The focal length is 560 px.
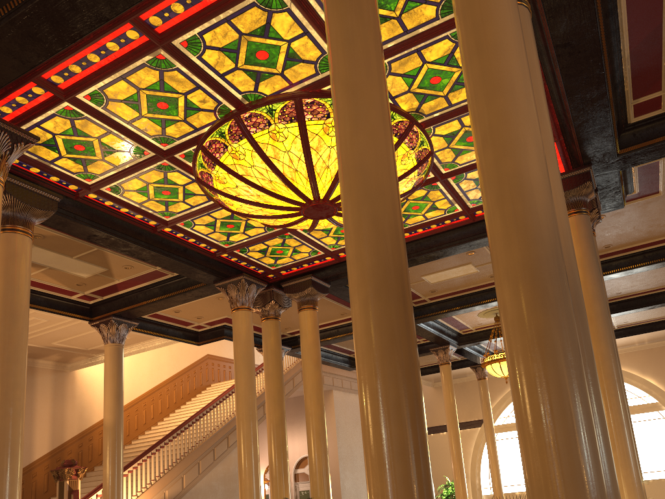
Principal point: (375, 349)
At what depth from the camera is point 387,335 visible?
298 centimetres

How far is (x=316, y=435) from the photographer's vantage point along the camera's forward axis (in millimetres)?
9590

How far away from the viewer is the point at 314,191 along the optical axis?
6.62m

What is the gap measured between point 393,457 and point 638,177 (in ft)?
24.4

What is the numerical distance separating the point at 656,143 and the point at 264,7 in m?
4.97

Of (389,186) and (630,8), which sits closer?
(389,186)

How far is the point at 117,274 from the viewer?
981 cm

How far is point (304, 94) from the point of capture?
224 inches

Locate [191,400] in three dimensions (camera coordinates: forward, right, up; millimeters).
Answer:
(19722, -6463, -1760)

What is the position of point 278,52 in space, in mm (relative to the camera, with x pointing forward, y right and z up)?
(5220, -951, 2752)

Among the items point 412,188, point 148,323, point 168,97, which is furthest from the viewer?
point 148,323

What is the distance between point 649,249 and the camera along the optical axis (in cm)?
1146

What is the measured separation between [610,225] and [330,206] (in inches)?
226

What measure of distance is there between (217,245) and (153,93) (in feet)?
11.7

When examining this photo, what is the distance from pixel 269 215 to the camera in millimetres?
7258

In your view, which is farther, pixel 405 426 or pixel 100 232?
pixel 100 232

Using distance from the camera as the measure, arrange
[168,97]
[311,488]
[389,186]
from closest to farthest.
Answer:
[389,186], [168,97], [311,488]

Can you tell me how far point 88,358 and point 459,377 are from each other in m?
15.3

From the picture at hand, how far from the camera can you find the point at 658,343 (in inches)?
877

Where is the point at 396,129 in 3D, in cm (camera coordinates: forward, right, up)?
(626, 18, 244)

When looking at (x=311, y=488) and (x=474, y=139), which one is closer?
(x=474, y=139)

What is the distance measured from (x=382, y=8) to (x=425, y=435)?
390 centimetres

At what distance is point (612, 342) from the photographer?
7.05 meters
